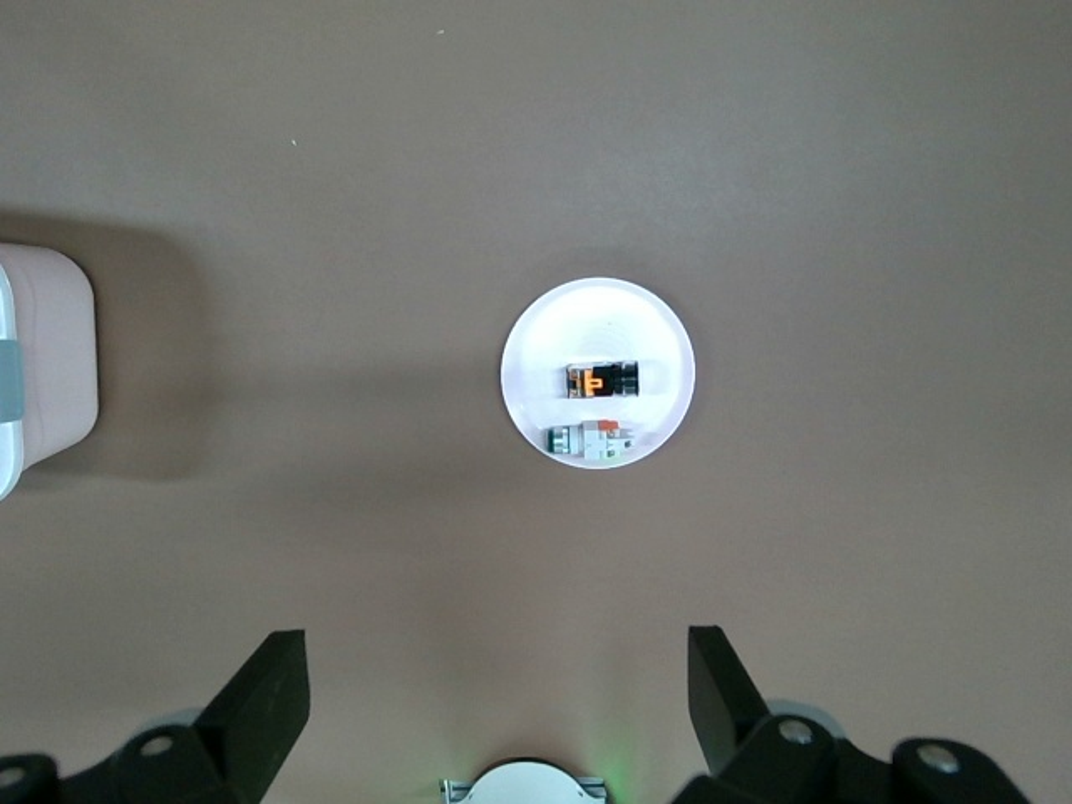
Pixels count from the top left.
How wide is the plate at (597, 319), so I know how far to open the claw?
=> 7.3 inches
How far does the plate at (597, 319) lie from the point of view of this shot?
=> 24.6 inches
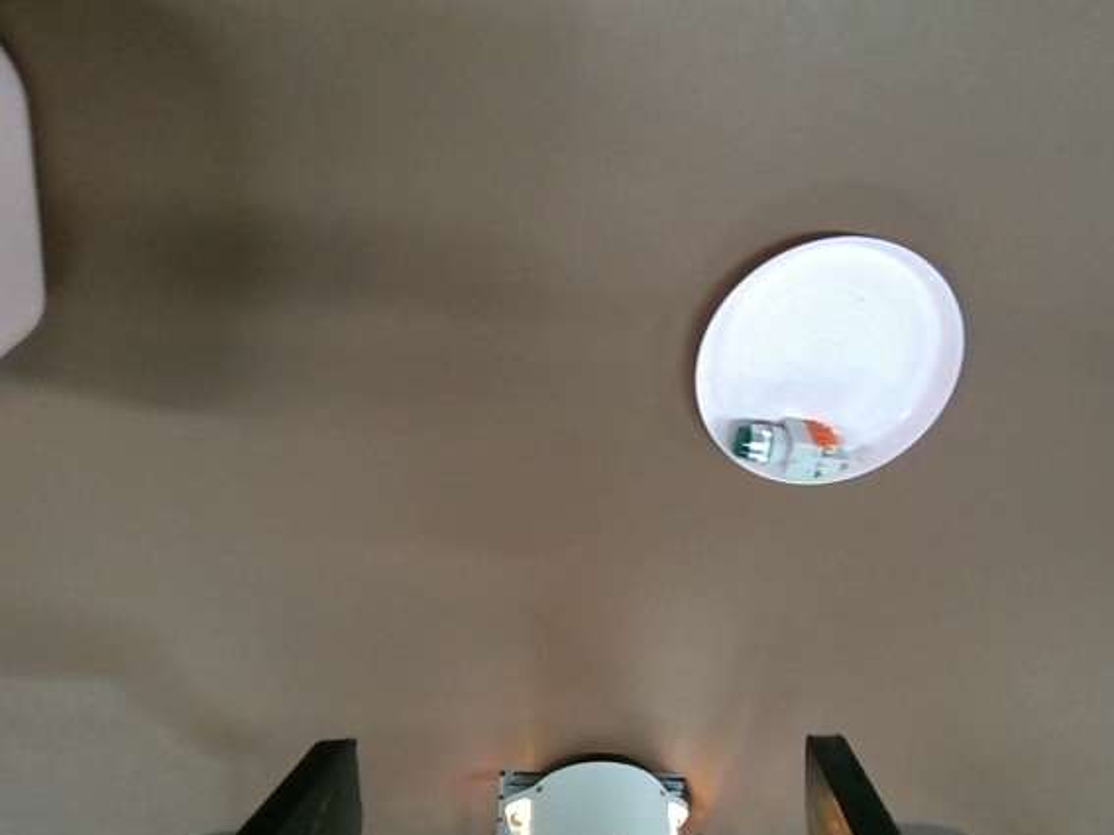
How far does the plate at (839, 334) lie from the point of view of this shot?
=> 20.7 inches
